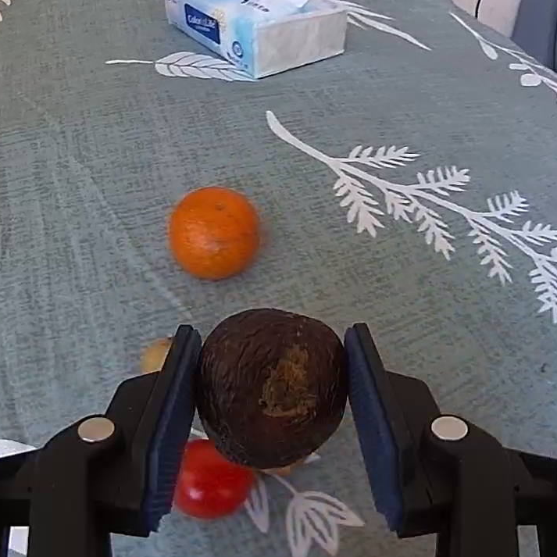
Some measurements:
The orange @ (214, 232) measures 4 centimetres across.
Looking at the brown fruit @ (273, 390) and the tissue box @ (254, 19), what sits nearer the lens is the brown fruit.
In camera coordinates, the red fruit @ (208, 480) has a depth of 13 centimetres.
